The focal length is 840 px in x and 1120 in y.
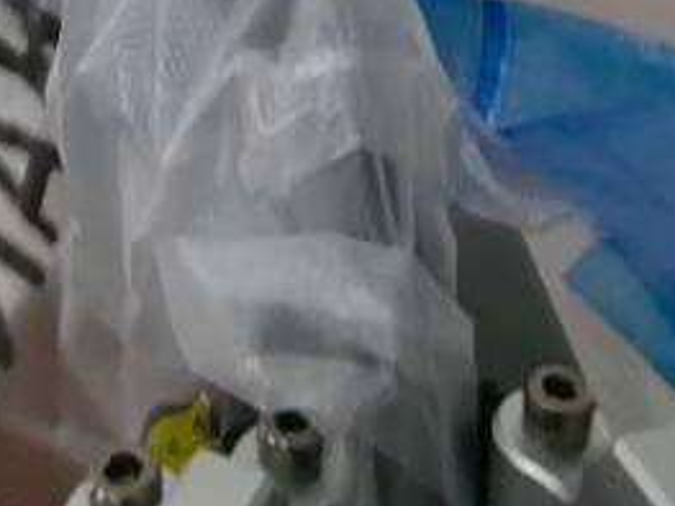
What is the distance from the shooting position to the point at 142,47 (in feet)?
0.39

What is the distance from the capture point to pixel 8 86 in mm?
170

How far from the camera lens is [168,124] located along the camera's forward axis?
11.7 cm

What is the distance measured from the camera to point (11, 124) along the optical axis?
0.569ft

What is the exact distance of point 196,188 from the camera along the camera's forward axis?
115 mm

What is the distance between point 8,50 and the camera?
16.7cm
